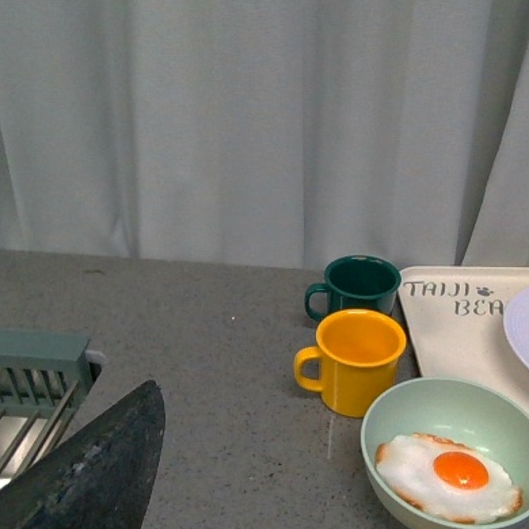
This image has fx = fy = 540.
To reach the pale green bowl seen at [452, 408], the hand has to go right.
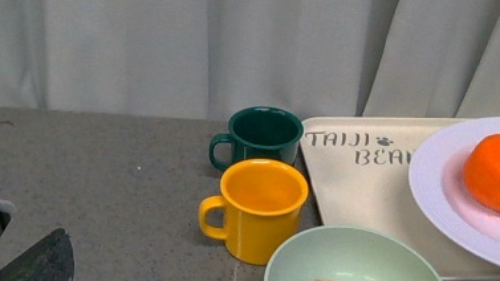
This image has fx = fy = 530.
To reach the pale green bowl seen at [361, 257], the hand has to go right.
